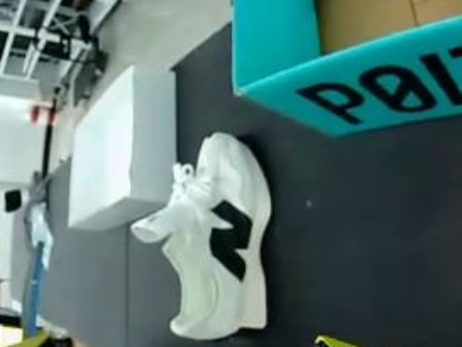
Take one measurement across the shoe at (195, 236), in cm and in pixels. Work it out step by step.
Real size ≈ 16.3 cm
Edge pixels: (137, 236), (261, 236)
Apparent size = 261 - 137 = 124 px
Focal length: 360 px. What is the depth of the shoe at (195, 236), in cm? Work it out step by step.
Depth = focal length · real size / apparent size = 360 · 16.3 / 124 = 47.3 cm
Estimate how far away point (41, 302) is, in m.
1.642
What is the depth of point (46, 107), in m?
4.674
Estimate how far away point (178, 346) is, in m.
0.637
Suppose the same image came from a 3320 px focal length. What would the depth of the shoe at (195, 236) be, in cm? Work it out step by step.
Depth = focal length · real size / apparent size = 3320 · 16.3 / 124 = 436.4 cm
